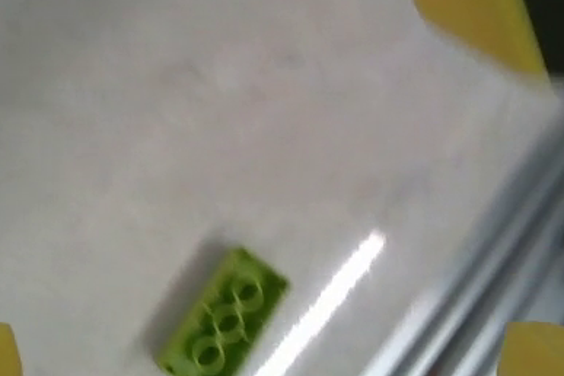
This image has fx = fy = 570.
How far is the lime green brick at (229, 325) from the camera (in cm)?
26.1
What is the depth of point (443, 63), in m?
0.347
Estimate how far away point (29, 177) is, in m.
0.258
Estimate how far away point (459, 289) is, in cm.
32.1
